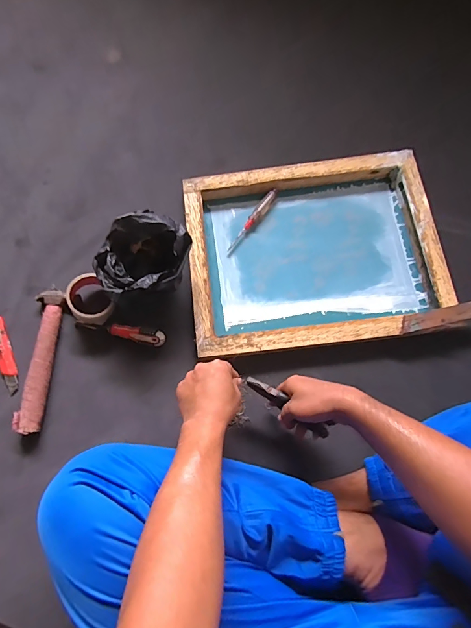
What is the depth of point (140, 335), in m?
0.677
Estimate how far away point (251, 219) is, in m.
0.743
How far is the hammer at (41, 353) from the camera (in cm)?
67.5
